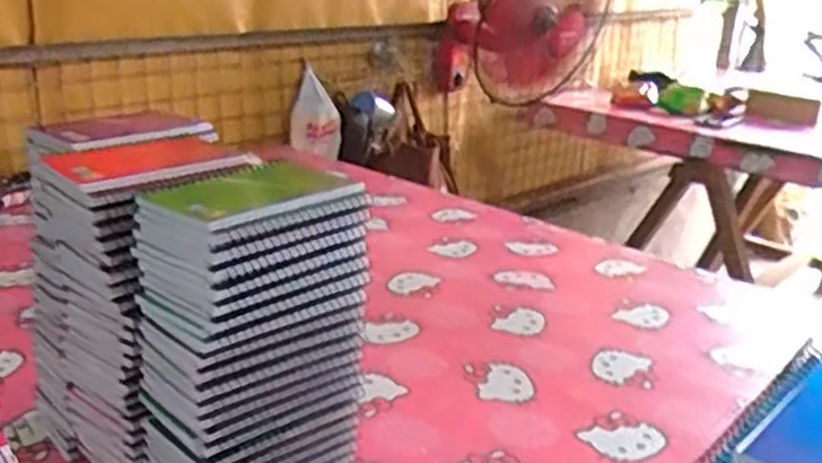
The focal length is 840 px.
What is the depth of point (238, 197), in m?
0.56
